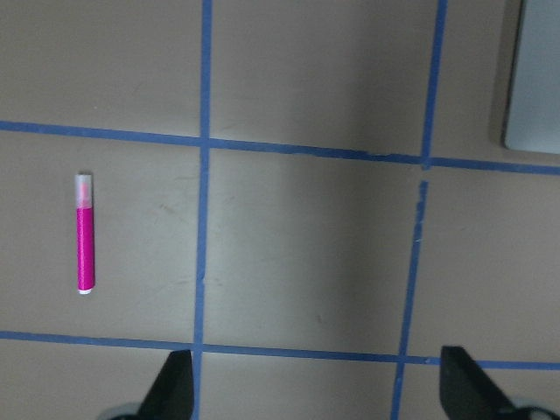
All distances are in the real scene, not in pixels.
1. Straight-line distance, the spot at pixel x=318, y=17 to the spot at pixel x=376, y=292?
30.9 cm.
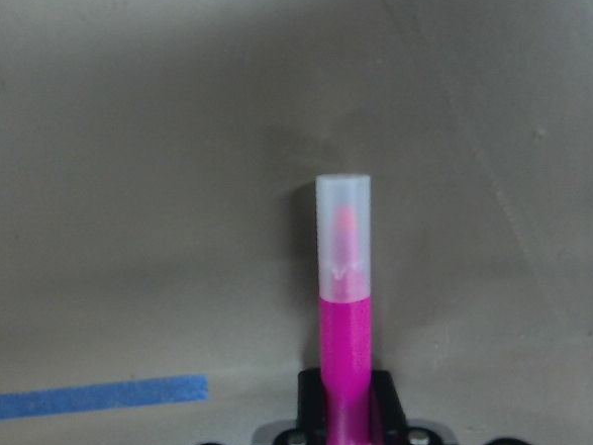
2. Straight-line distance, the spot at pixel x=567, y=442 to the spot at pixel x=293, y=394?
9.3 cm.
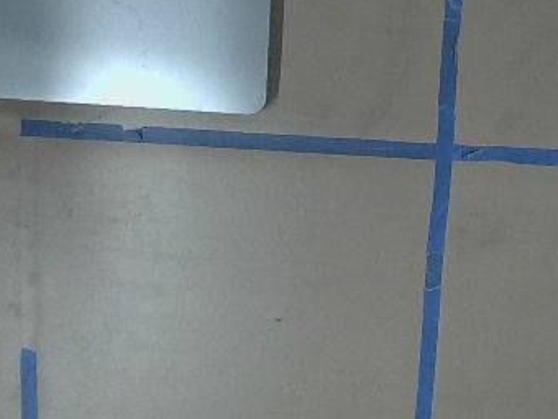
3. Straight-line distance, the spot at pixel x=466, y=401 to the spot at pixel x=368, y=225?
12.8 cm.
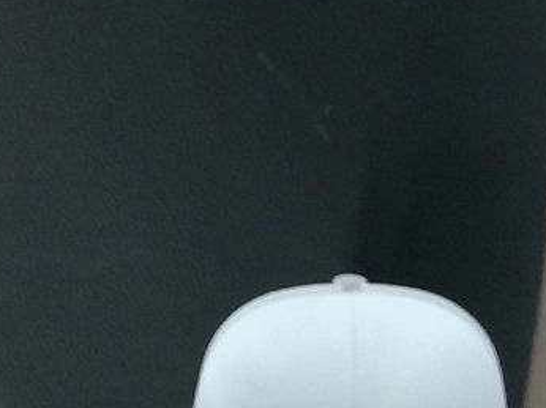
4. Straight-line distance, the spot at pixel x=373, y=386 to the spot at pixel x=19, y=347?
12.1 cm.
